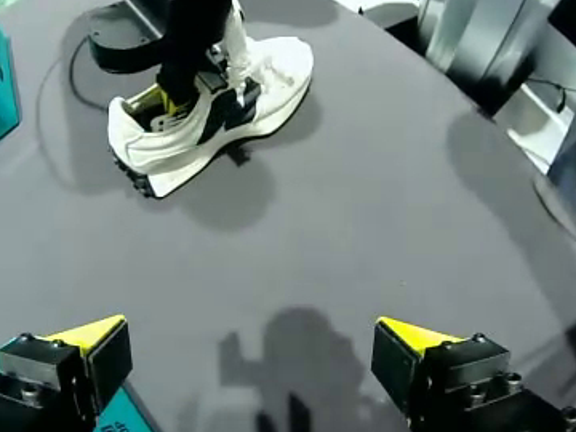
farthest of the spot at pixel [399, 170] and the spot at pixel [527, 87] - The spot at pixel [527, 87]
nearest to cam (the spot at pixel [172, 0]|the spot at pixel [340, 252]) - The spot at pixel [172, 0]
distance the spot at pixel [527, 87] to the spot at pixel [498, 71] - 233 millimetres
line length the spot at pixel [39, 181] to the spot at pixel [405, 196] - 486 millimetres
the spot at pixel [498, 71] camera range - 713 millimetres
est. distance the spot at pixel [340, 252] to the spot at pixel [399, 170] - 134 millimetres
